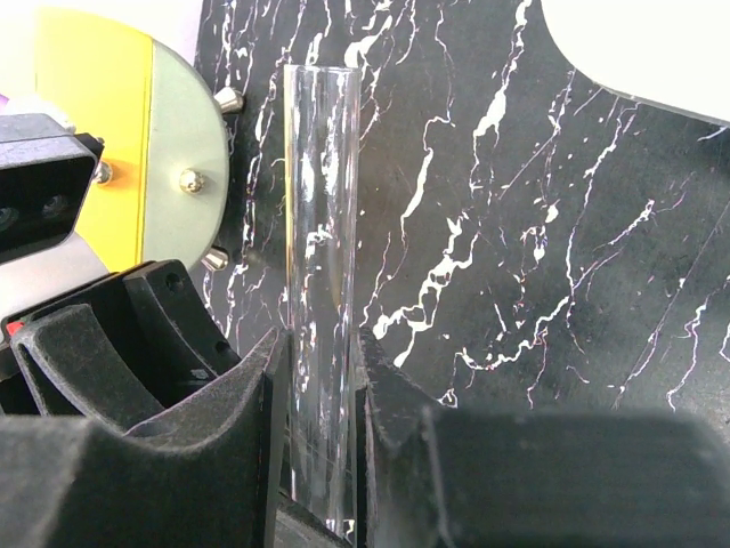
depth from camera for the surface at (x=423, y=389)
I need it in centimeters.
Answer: Around 9.3 cm.
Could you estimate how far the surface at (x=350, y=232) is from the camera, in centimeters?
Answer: Around 14.4 cm.
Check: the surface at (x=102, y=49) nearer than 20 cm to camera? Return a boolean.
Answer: False
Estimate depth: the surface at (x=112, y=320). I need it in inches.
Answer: Around 6.7 in.
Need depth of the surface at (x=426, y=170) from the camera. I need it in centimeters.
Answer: Around 32.6 cm.
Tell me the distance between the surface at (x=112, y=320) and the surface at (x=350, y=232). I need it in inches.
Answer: Around 3.7 in.
